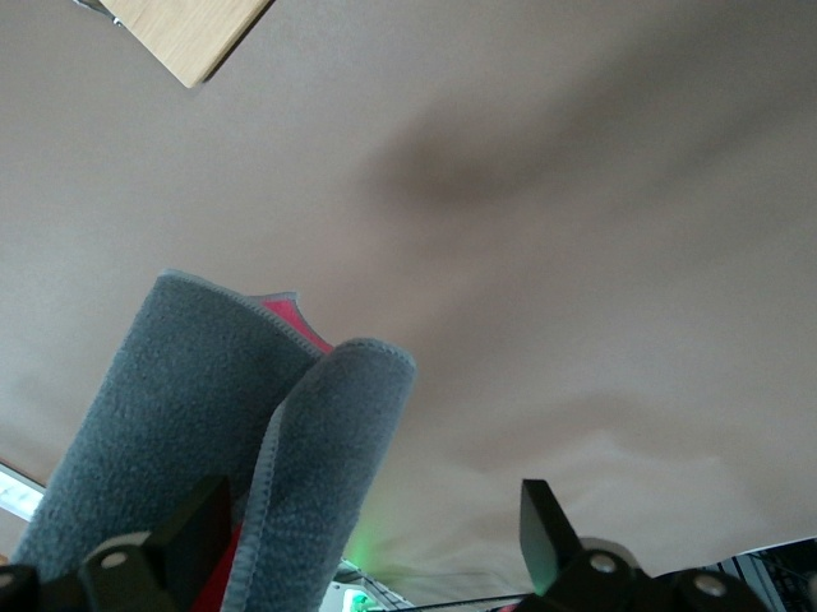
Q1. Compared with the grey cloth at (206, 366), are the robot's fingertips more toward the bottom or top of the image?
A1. bottom

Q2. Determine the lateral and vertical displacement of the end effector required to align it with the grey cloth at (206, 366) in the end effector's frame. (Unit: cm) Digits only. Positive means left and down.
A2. [6.1, -3.8]

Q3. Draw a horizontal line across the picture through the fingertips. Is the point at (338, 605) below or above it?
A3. below

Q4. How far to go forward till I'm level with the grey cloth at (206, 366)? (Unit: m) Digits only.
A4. 0.013

